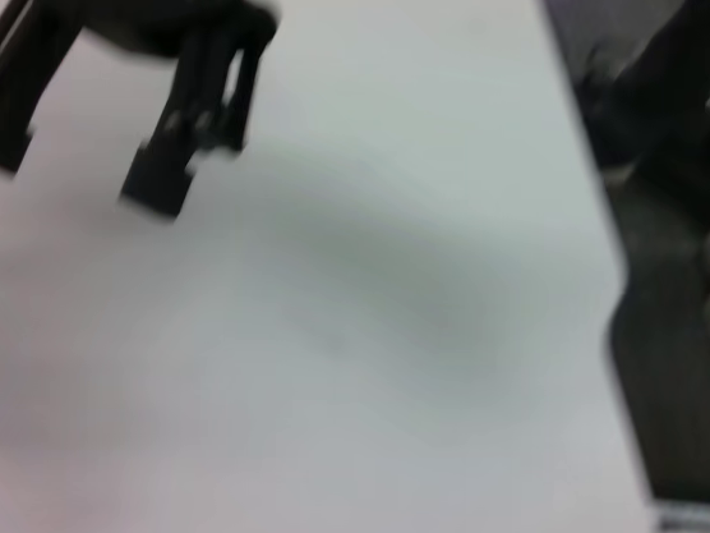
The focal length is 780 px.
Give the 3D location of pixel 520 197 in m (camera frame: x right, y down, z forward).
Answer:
(0.094, -0.039, 0.447)

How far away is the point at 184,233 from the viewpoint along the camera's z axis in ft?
1.25

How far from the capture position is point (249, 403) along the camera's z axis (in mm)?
335

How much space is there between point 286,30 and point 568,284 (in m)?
0.24

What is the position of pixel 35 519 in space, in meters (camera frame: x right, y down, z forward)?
(-0.122, 0.097, 0.298)

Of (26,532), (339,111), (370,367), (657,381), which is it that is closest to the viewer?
(26,532)

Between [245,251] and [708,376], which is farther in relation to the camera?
[708,376]

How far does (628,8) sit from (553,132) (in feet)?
5.11

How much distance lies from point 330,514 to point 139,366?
0.10 m

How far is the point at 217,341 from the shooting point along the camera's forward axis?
13.74 inches

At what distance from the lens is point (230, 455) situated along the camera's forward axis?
1.056ft

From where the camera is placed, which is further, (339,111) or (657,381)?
(657,381)

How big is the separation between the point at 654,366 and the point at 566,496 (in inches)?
40.99

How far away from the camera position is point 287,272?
0.38 metres

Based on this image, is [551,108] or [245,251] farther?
[551,108]

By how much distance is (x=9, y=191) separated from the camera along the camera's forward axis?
38.0 cm

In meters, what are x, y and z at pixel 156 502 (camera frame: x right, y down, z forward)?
(-0.079, 0.094, 0.309)

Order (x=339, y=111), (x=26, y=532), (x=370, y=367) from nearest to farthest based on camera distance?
(x=26, y=532) < (x=370, y=367) < (x=339, y=111)

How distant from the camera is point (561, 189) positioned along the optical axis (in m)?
0.47

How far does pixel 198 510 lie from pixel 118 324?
0.299 ft

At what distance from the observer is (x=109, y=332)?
343 mm

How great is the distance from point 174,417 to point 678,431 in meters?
1.10

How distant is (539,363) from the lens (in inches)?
15.06
